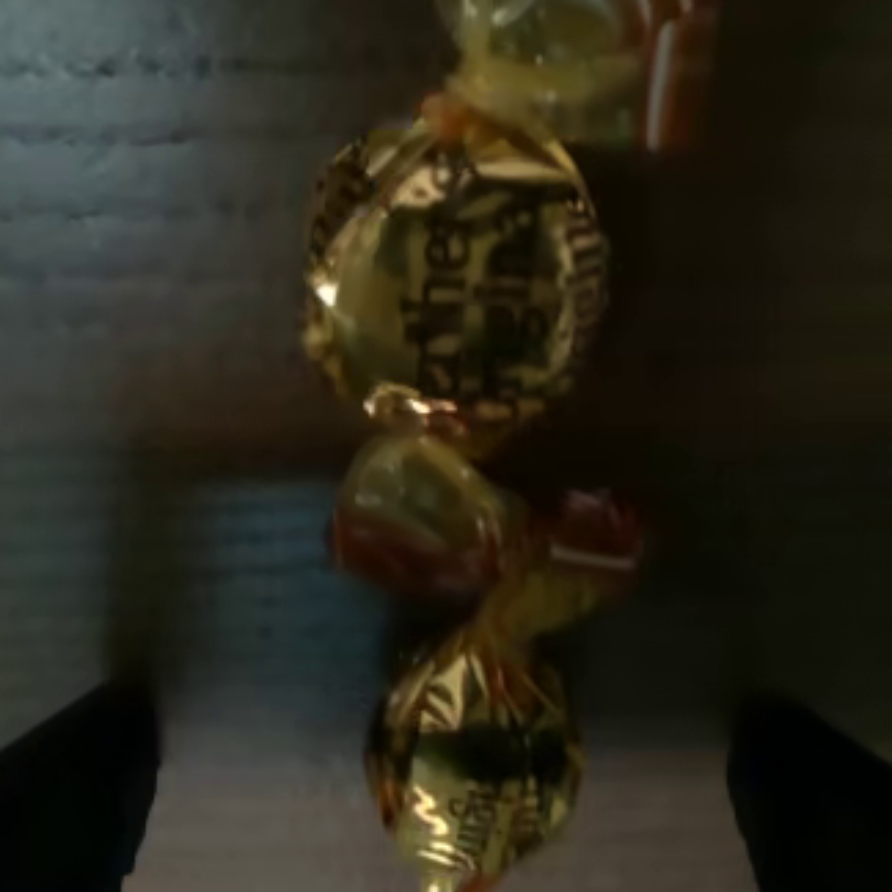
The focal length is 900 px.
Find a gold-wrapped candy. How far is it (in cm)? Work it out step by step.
Position in the image: (461, 251)
Edges: (392, 425), (508, 125)
Apparent size = sqrt((508 - 392)^2 + (425 - 125)^2) = 322 px
True size ≈ 2.1 cm
Depth = focal length * true size / apparent size = 900 * 2.1 / 322 = 5.9 cm
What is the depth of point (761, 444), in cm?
8.2
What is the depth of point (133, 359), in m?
0.076
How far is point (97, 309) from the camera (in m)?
0.074
